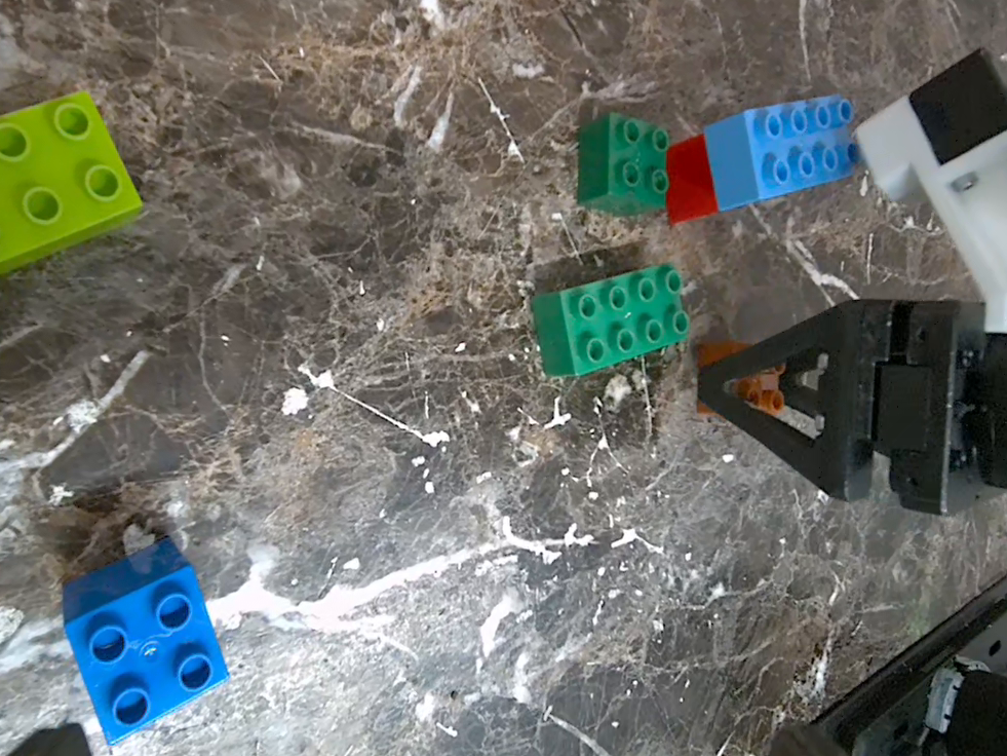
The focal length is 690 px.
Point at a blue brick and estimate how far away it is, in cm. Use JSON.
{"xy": [777, 147], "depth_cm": 26.6}
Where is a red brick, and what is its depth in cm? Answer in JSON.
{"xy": [690, 180], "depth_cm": 29.7}
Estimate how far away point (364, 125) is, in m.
0.25
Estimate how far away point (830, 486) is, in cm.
25.4
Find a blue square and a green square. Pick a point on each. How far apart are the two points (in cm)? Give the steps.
Blue square: pixel (144, 637), depth ≈ 17.4 cm
Green square: pixel (623, 162), depth ≈ 28.1 cm
Offset in the image plane ≈ 20.9 cm
Depth offset = 28.1 − 17.4 = 10.7 cm
Straight-line distance = √(offset in the image plane² + depth offset²) = √(20.9² + 10.7²) = 23.5 cm
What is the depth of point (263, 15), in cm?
23.0
